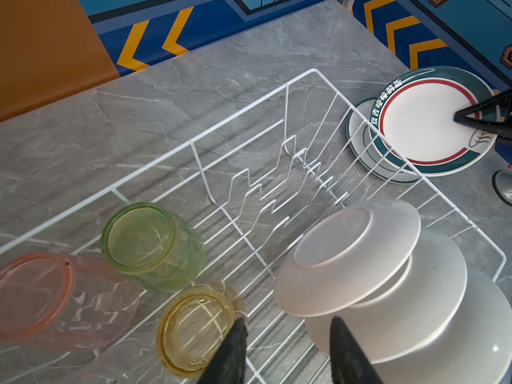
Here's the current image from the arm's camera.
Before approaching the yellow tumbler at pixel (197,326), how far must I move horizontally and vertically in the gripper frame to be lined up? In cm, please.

Left: 8 centimetres, down: 9 centimetres.

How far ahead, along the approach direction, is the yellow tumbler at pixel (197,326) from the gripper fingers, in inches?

Roughly 3 inches.

